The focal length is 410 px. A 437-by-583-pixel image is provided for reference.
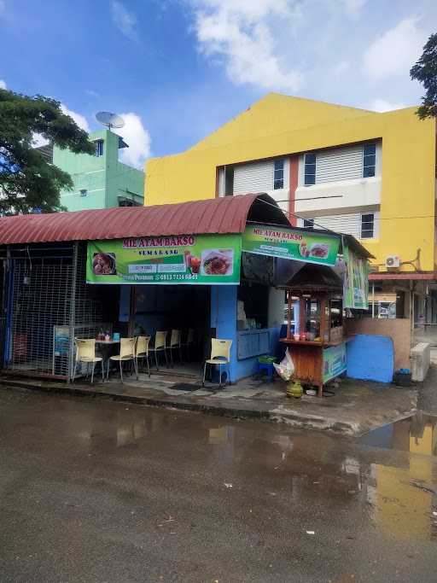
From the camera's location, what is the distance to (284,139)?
2152 centimetres

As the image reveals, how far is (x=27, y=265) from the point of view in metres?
10.4

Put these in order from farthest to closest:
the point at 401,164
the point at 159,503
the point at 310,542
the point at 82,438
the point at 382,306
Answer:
the point at 382,306 → the point at 401,164 → the point at 82,438 → the point at 159,503 → the point at 310,542

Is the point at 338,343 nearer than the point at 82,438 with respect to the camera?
No

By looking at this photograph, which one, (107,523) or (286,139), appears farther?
(286,139)

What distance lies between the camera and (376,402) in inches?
314

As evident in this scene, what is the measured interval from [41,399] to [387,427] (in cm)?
646

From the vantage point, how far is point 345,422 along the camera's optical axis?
6422 mm

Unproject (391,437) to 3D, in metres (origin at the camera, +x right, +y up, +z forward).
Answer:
(2.63, -2.22, 6.25)

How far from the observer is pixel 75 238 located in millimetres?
9242

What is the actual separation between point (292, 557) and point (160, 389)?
5688mm

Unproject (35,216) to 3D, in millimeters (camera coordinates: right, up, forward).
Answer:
(-4736, 1943, 10617)

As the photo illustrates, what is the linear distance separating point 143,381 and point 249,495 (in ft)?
18.3

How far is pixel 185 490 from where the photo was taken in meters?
4.20

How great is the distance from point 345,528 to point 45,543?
244cm

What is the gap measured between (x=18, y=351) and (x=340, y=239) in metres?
8.31

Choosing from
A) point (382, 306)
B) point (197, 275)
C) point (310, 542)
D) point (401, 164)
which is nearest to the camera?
point (310, 542)

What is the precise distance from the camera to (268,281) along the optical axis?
1078cm

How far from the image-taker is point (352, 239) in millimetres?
7633

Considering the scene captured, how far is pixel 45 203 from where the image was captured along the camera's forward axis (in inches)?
631

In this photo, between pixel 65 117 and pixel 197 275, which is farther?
pixel 65 117

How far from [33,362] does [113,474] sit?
7.01 metres

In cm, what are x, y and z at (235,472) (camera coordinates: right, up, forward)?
(19, -208, 472)
